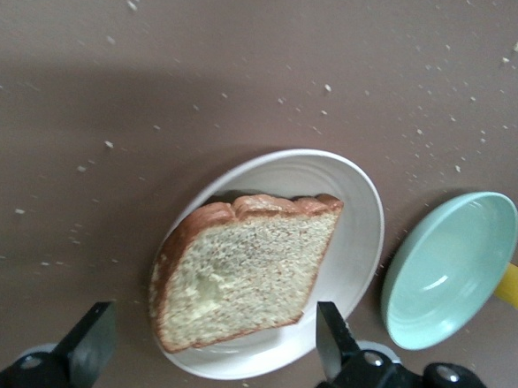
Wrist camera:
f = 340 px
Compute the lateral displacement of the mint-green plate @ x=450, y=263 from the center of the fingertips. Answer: I'd say 265 millimetres right.
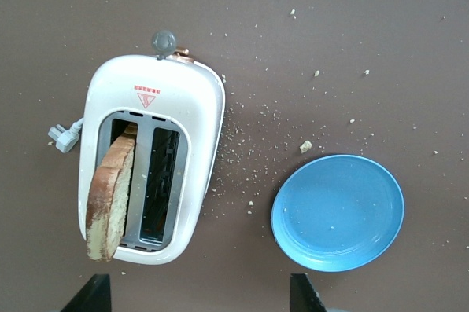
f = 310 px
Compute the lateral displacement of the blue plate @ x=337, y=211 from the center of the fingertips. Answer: I'd say 193 millimetres right.
